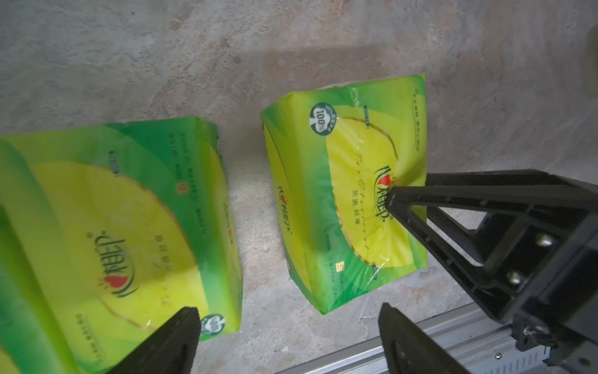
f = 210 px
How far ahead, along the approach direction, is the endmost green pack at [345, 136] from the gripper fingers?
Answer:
0.061 meters.
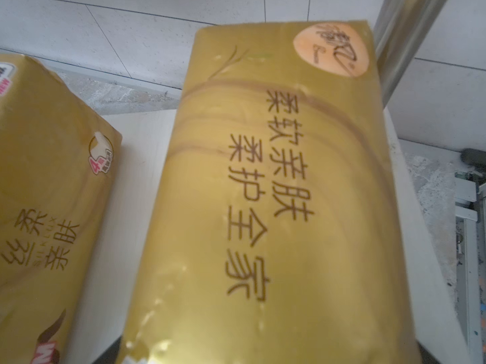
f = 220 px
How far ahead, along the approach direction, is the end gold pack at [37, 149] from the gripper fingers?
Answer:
0.037 meters.
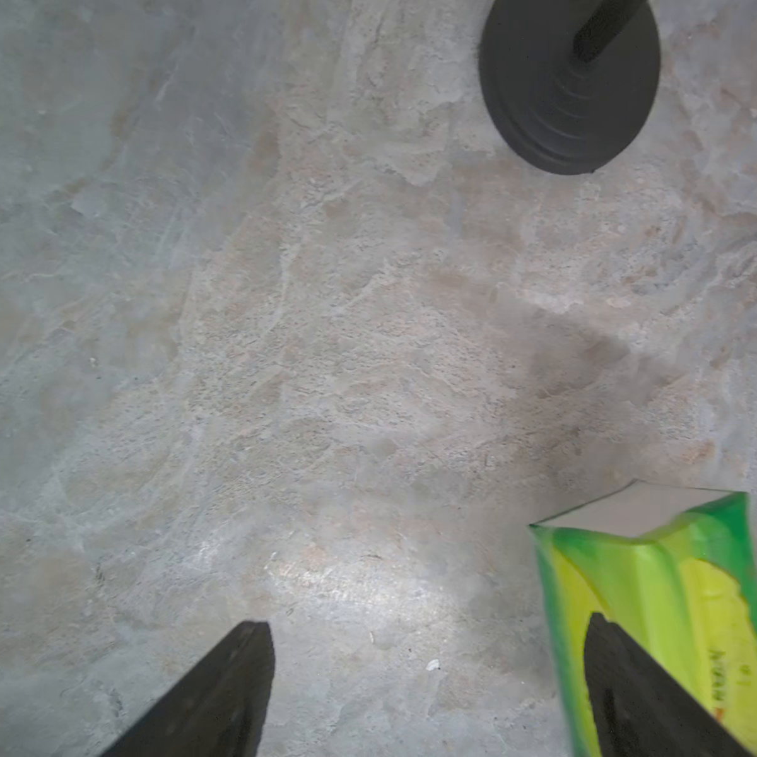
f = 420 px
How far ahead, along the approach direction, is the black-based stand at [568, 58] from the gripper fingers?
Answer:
0.235 meters.
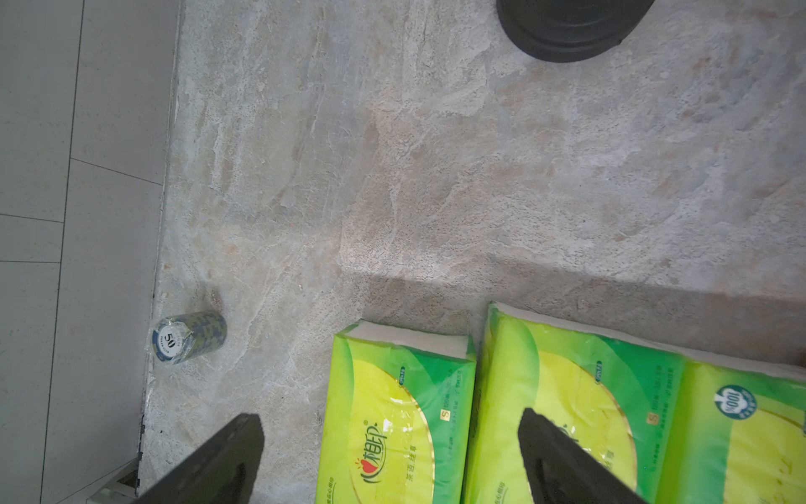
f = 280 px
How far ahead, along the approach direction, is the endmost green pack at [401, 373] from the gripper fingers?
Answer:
0.065 meters.
